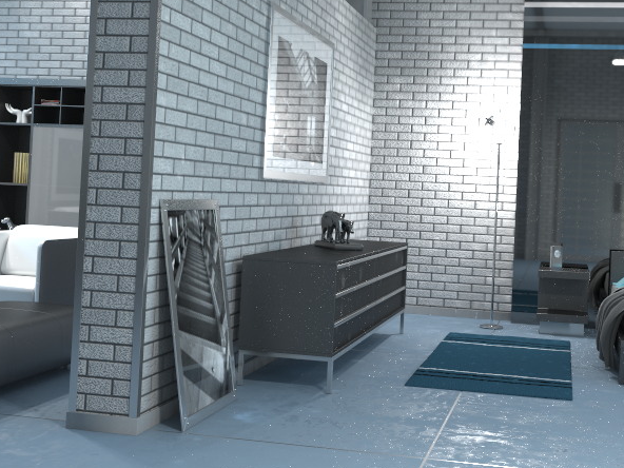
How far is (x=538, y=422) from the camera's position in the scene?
4.43 metres

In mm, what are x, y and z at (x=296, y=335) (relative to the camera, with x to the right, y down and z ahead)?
(-76, 525, 4912)

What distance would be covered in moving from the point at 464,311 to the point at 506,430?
3.86 meters

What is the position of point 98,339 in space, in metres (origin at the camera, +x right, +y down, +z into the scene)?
(-0.89, 0.44, 4.02)

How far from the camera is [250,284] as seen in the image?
196 inches

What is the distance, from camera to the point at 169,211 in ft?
13.6

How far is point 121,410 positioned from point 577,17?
5.33 meters

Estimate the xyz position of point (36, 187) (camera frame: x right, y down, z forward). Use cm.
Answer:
(-244, -42, 847)

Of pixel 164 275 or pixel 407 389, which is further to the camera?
pixel 407 389

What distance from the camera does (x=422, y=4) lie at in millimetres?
8093

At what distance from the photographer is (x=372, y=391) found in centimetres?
498

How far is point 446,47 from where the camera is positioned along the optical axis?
8050 millimetres

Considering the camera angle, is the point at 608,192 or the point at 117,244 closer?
the point at 117,244

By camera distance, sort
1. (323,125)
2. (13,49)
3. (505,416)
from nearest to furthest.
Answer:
(505,416) < (323,125) < (13,49)

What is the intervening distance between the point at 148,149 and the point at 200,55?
68 cm

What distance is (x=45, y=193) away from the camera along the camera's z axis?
27.7ft

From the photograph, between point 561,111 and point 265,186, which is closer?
point 265,186

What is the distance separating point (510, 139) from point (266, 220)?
2.78m

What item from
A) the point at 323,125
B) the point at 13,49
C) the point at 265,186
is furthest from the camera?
the point at 13,49

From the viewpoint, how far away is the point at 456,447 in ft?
13.0

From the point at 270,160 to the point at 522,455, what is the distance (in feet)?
7.72

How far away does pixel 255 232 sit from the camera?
532cm

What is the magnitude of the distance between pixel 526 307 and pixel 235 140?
12.5ft
